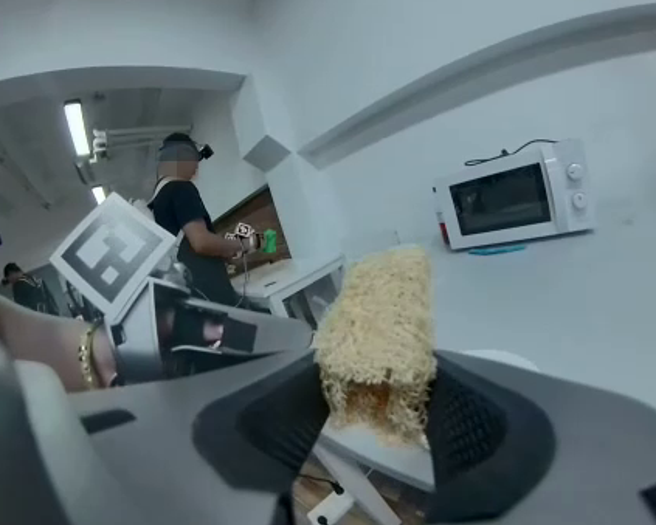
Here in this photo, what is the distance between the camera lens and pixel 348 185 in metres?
1.46

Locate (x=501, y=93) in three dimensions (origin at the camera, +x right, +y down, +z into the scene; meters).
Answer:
(0.734, -0.732, 0.682)

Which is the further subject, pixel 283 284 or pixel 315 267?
pixel 315 267

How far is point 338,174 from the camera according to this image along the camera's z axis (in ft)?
4.86

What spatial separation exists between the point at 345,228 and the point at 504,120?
115.0cm

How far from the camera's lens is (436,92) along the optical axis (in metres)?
0.88

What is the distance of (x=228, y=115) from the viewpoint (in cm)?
207.7

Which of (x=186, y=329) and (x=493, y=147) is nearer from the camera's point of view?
(x=186, y=329)

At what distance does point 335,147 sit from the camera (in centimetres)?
142.6

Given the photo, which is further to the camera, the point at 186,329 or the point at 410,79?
the point at 410,79

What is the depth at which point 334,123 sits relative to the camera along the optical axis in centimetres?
121.9

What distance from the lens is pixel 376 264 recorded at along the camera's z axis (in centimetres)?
11.8

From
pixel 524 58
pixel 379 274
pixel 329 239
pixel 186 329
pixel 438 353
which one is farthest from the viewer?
pixel 329 239

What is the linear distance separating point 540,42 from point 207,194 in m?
3.49

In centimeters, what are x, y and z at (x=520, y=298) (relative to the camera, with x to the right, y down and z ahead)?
(32.8, 7.2, 32.4)

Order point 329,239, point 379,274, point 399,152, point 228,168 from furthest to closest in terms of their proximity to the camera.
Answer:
point 228,168, point 329,239, point 399,152, point 379,274

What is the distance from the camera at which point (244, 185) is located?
7.173 ft

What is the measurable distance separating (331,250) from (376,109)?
92.9cm

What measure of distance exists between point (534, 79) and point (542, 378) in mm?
1216

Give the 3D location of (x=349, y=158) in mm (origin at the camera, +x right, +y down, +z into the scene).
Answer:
(124, -652, 1378)

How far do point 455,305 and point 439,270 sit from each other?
22.0cm

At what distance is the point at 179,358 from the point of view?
0.492 feet

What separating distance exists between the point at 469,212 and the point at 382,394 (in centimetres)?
66.3
